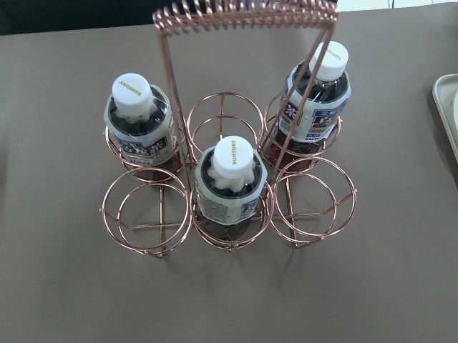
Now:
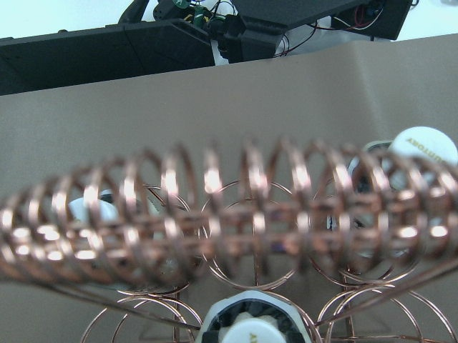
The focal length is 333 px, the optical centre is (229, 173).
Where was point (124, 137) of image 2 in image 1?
[113, 75]
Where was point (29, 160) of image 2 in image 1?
[28, 91]
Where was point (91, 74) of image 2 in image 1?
[78, 23]
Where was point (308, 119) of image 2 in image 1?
[262, 66]
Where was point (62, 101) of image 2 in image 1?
[55, 43]
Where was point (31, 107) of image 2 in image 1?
[26, 47]
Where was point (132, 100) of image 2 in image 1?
[118, 45]
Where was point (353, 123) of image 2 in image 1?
hidden
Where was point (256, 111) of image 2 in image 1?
[222, 58]
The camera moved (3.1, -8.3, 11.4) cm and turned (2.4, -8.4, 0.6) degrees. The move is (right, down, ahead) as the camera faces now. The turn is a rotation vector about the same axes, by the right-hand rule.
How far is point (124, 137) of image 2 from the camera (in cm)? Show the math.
Same point in image 1: (113, 75)
Lens distortion: small
With the camera's turn undone = (113, 75) rotated by (-2.4, 8.4, -0.6) degrees = (166, 94)
Disparity in y = 94 - 137 = -43 px
Pixels from centre = 94 - 173 = -79 px
Depth = (focal length × move down - pixels from centre × move ahead) / disparity = (333 × (-8.3) - (-79) × 11.4) / (-43) = (-2763.9 - (-900.6)) / (-43) = -1863.3 / (-43) = 43.3 cm
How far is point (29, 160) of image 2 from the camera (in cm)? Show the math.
Same point in image 1: (28, 91)
Lens distortion: small
With the camera's turn undone = (28, 91) rotated by (-2.4, 8.4, -0.6) degrees = (90, 113)
Disparity in x = 90 - 29 = 61 px
Pixels from centre = 90 - 229 = -139 px
Depth = (focal length × move right - pixels from centre × move ahead) / disparity = (333 × 3.1 - (-139) × 11.4) / 61 = (1032.3 - (-1584.6)) / 61 = 2616.9 / 61 = 42.9 cm
